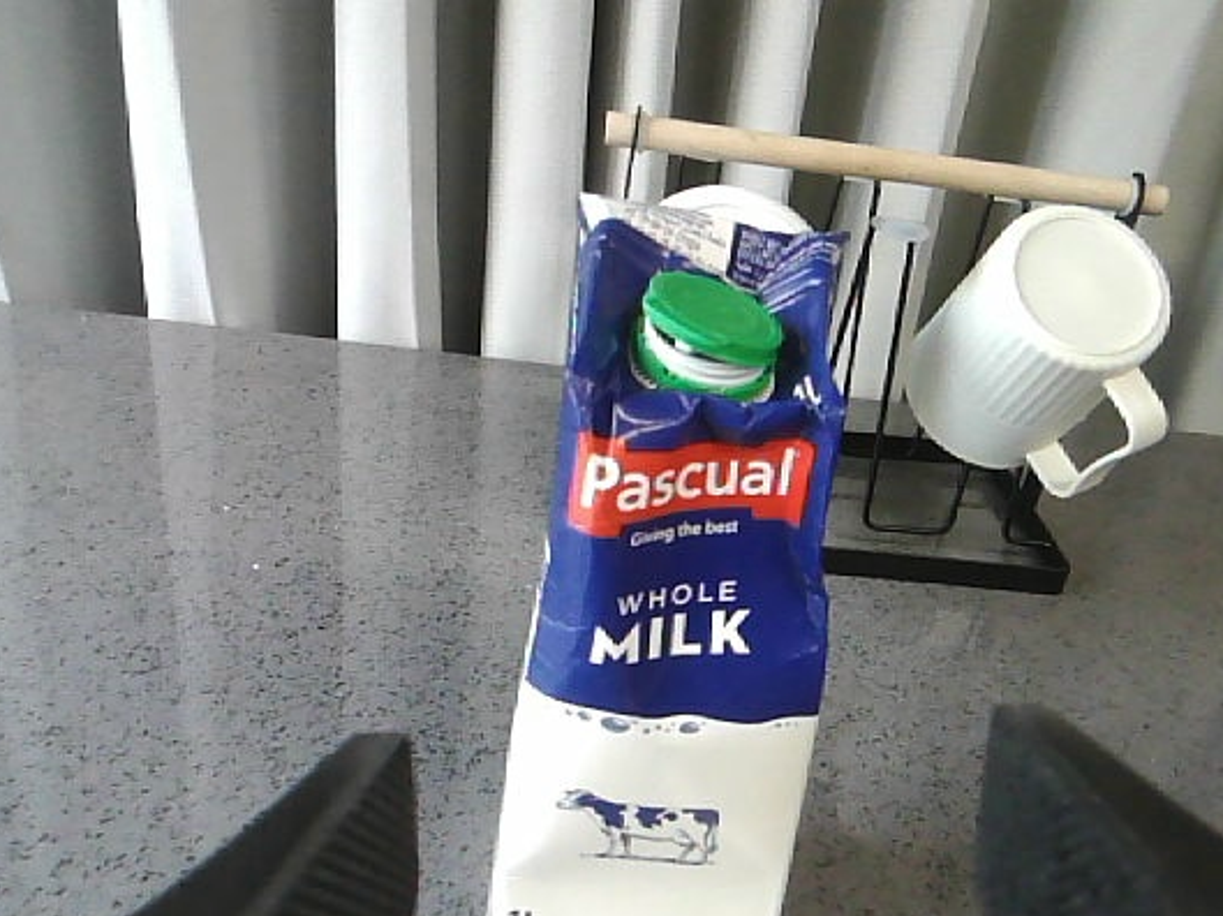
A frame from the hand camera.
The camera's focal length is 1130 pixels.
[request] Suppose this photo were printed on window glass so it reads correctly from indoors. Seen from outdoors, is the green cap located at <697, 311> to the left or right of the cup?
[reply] right
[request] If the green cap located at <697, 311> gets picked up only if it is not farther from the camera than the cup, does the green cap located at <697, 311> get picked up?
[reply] yes
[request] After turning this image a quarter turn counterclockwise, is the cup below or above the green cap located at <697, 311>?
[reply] above
